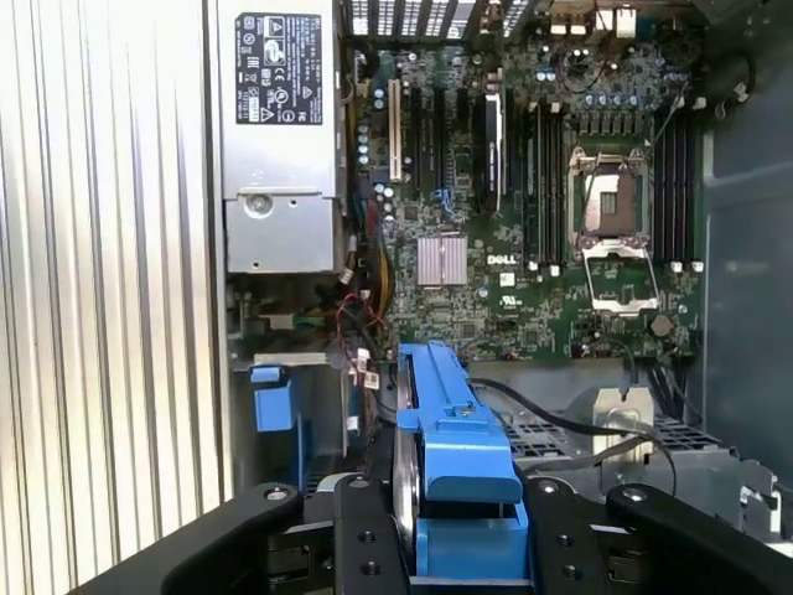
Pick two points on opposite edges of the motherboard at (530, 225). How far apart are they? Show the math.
Real size ≈ 29.2 cm
Endpoints: (525, 38), (534, 357)
Size in pixels = sqrt((534 - 525)^2 + (357 - 38)^2) = 319 px
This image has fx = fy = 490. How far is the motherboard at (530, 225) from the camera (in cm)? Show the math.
Distance from the camera = focal length * real size / size in pixels = 490 * 29.2 / 319 = 44.9 cm
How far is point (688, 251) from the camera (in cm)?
45.7
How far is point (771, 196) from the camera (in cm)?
38.4
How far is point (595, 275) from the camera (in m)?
0.457
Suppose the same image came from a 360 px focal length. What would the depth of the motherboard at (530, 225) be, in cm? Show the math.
Distance from the camera = focal length * real size / size in pixels = 360 * 29.2 / 319 = 33.0 cm
